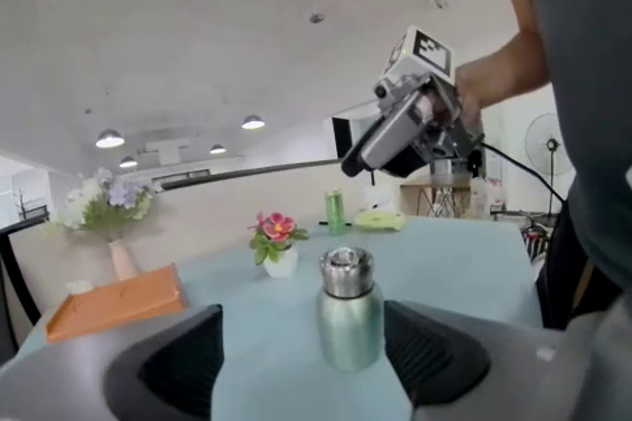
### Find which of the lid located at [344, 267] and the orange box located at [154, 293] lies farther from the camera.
The orange box.

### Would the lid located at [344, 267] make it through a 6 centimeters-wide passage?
Yes.

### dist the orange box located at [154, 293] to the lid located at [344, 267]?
29.9 centimeters.

